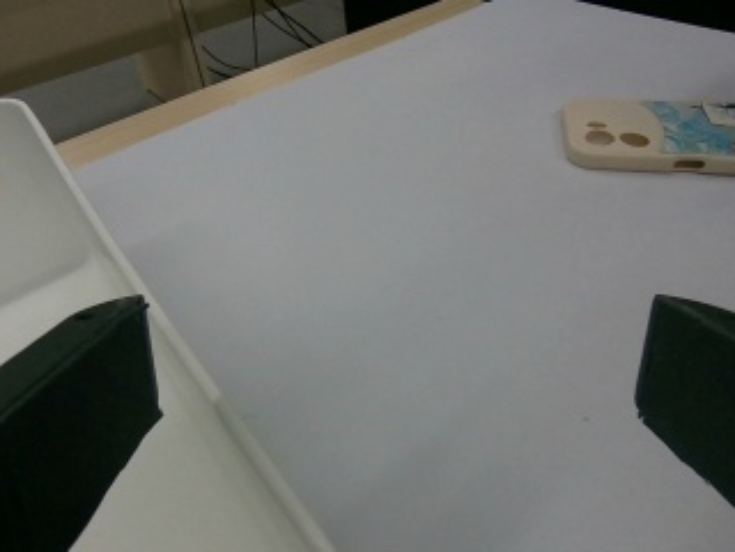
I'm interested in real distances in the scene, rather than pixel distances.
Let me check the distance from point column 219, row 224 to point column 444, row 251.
0.138 m
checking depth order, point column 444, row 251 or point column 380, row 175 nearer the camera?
point column 444, row 251
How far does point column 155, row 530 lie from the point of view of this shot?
0.179 m
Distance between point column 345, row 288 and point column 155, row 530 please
0.136 m
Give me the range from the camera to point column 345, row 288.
0.261 m
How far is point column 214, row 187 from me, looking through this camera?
0.334 m
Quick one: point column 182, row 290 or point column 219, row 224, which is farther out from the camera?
point column 219, row 224
